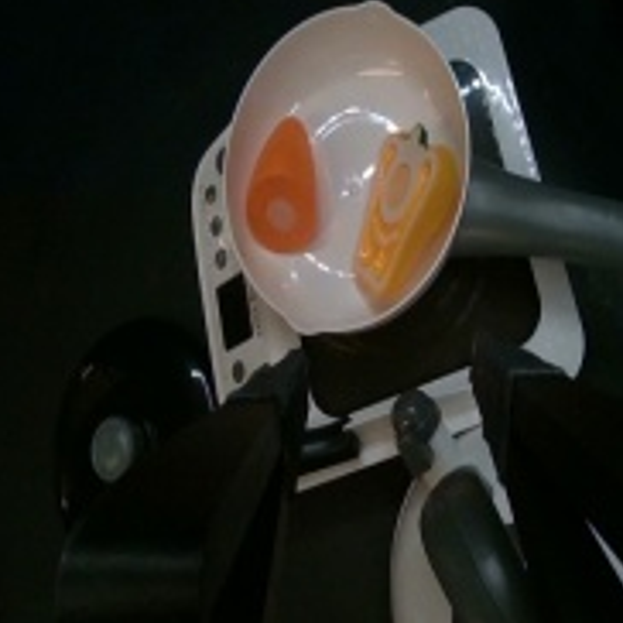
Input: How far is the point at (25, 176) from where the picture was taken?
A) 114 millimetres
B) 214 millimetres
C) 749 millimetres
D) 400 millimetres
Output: D
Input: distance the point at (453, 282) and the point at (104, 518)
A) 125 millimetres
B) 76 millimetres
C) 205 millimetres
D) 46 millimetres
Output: C
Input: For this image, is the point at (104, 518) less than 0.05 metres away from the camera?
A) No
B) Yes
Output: A
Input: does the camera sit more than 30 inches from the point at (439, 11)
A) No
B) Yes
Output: A
